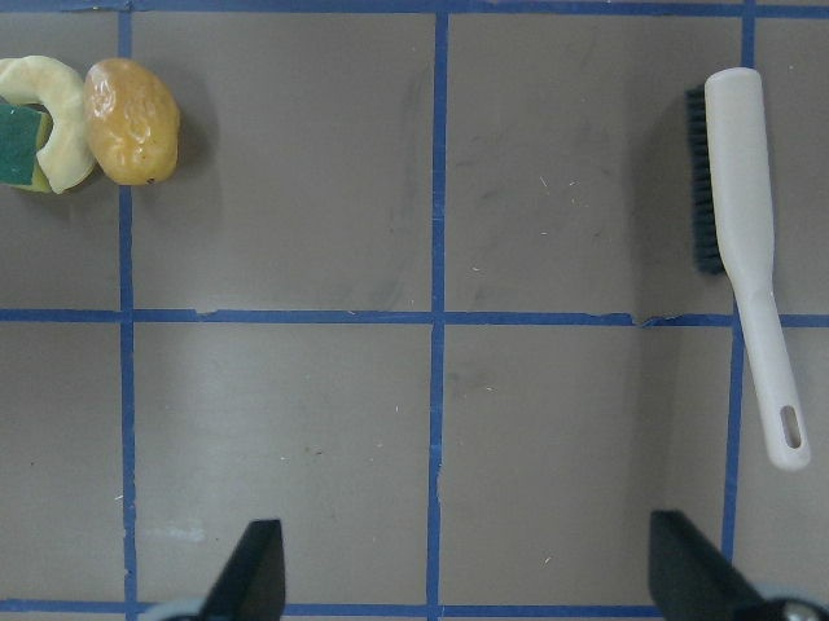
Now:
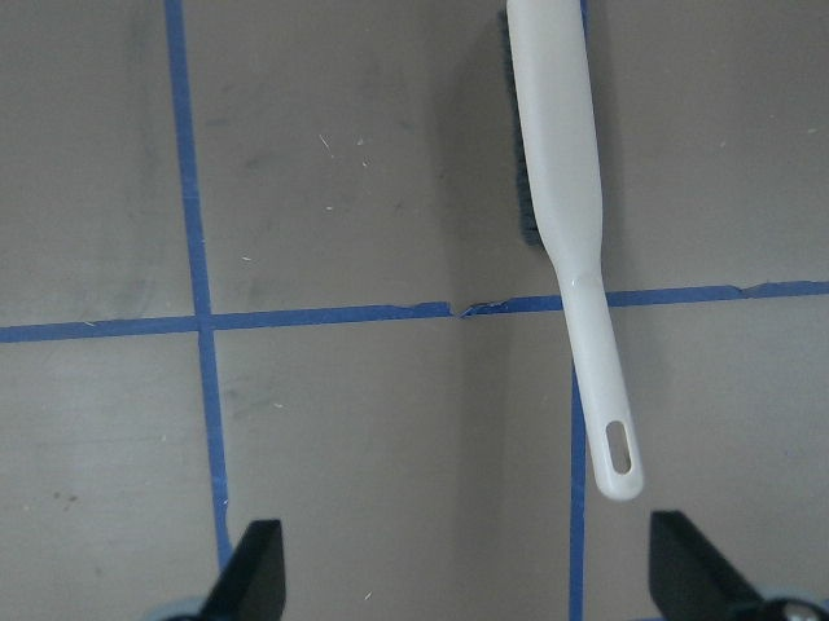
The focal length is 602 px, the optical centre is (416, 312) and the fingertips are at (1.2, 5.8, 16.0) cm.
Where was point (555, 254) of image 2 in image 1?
[734, 274]
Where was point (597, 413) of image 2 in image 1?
[772, 398]
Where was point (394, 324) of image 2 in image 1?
[587, 328]
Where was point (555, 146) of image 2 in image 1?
[739, 190]
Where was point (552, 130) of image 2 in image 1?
[738, 177]
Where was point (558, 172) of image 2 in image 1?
[742, 210]
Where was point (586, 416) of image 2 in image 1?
[761, 401]
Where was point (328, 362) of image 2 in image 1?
[531, 356]
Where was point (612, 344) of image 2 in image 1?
[783, 347]
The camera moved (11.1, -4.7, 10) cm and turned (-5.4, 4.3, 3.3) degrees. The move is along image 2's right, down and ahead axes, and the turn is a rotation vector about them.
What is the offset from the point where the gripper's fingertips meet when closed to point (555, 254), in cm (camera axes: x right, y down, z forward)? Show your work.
In image 1: (734, 274)
Lens distortion: small
Without the rotation = (734, 274) rotated by (5.4, -4.3, -3.3) degrees = (677, 202)
Disparity in x = 677 - 555 = 122 px
Pixels from centre = 677 - 416 = 261 px
Depth = (focal length × move right - pixels from centre × move ahead) / disparity = (602 × 11.1 - 261 × 10) / 122 = (6682.2 - 2610) / 122 = 4072.2 / 122 = 33.4 cm
Right of the camera = (x - centre x) × depth / focal length = (555 - 416) × 33.4 / 602 = 7.7 cm
Down from the camera = (y - centre y) × depth / focal length = (254 - 312) × 33.4 / 602 = -3.2 cm
Offset = (right, down, depth) - fingertips = (7.7, -3.2, 33.4) - (1.2, 5.8, 16.0) = (6.5, -9.0, 17.4) cm
Between the fingers? no
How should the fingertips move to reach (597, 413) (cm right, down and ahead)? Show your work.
In image 1: (772, 398)
Lens distortion: small
Without the rotation = (772, 398) rotated by (5.4, -4.3, -3.3) degrees = (714, 320)
Disparity in x = 714 - 597 = 117 px
Pixels from centre = 714 - 416 = 298 px
Depth = (focal length × move right - pixels from centre × move ahead) / disparity = (602 × 11.1 - 298 × 10) / 117 = (6682.2 - 2980) / 117 = 3702.2 / 117 = 31.6 cm
Right of the camera = (x - centre x) × depth / focal length = (597 - 416) × 31.6 / 602 = 9.5 cm
Down from the camera = (y - centre y) × depth / focal length = (413 - 312) × 31.6 / 602 = 5.3 cm
Offset = (right, down, depth) - fingertips = (9.5, 5.3, 31.6) - (1.2, 5.8, 16.0) = (8.3, -0.5, 15.6) cm
Between the fingers? no
